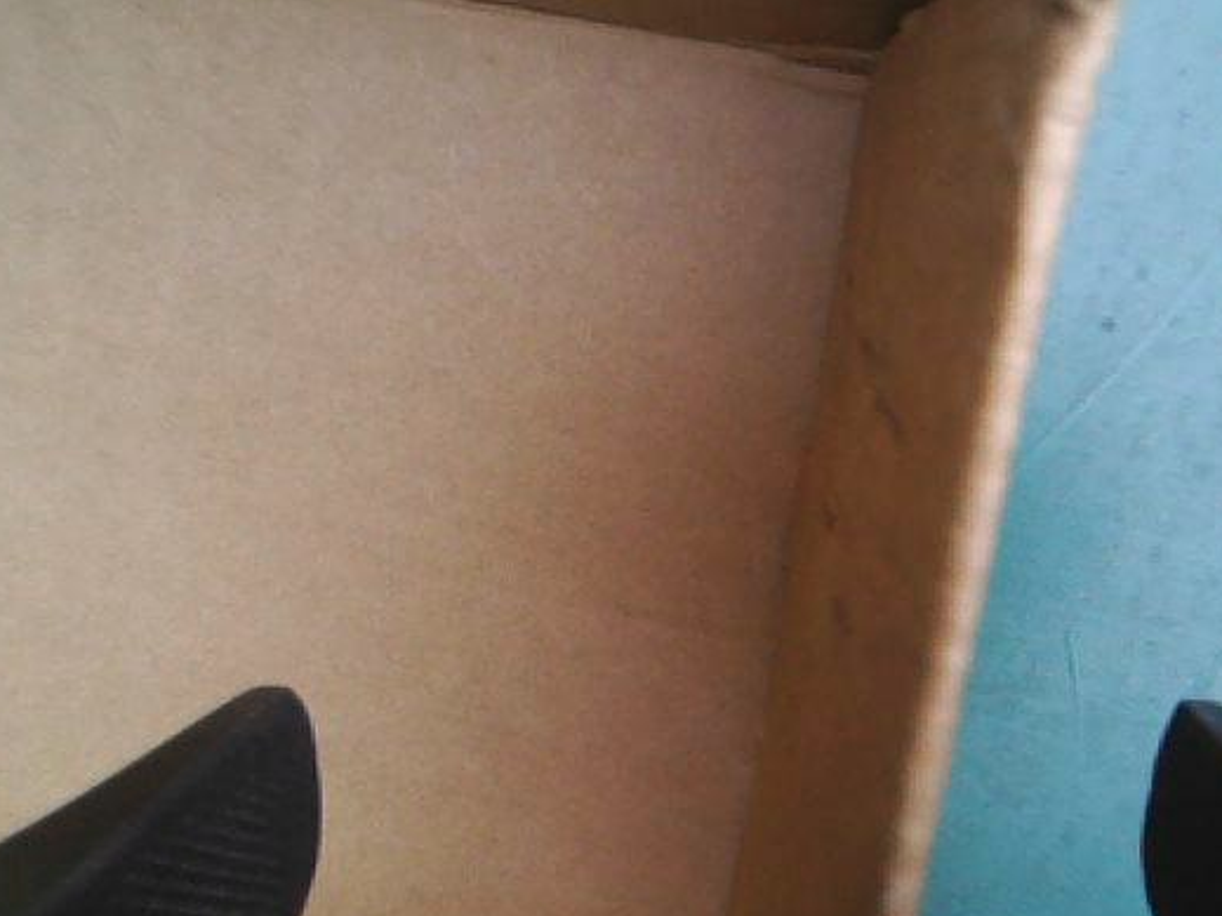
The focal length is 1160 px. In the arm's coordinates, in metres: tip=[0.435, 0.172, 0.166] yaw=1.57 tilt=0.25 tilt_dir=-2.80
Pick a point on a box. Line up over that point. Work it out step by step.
Box: pixel (514, 370)
Spot straight below the gripper: (766, 614)
Offset right in the picture ≈ -0.042 m
Offset up in the picture ≈ 0.039 m
Picture right, in the arm's axes = (cos(yaw), sin(yaw)) = (cos(1.57), sin(1.57)) = (0.001, 1.000)
Picture up, in the arm's axes = (-sin(yaw), cos(yaw)) = (-1.000, 0.001)
Move = offset right · picture right + offset up · picture up = -0.042 · (0.001, 1.000) + 0.039 · (-1.000, 0.001) = (-0.039, -0.042) m
Goal = tip + move = (0.435, 0.172) + (-0.039, -0.042) = (0.396, 0.130) m
Distance to move = √((-0.039)² + (-0.042)²) = 0.057 m
Lined up already (within 0.02 m)? 0.057 ≥ 0.02, so no
